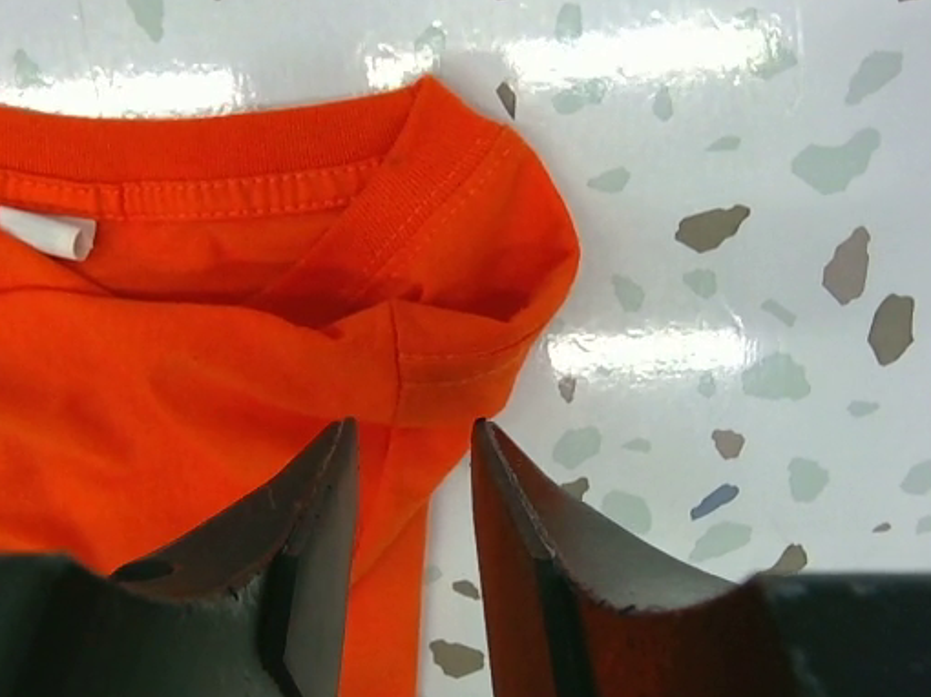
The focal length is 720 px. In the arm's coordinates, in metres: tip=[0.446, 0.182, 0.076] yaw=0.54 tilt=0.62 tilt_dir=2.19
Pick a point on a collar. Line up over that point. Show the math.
Collar: pixel (187, 159)
Going straight down, the gripper lands at: (422, 379)
Error right in the image ~ -0.064 m
Error up in the image ~ 0.056 m
Image right, in the arm's axes = (cos(yaw), sin(yaw)) = (cos(0.54), sin(0.54)) = (0.858, 0.514)
Image up, in the arm's axes = (-sin(yaw), cos(yaw)) = (-0.514, 0.858)
Move = error right * image right + error up * image up = -0.064 * (0.858, 0.514) + 0.056 * (-0.514, 0.858) = (-0.084, 0.015) m
Goal = tip + move = (0.446, 0.182) + (-0.084, 0.015) = (0.362, 0.197) m
Distance to move = sqrt((-0.084)**2 + 0.015**2) = 0.085 m
Already lined up (within 0.02 m)? 0.085 >= 0.02, so no
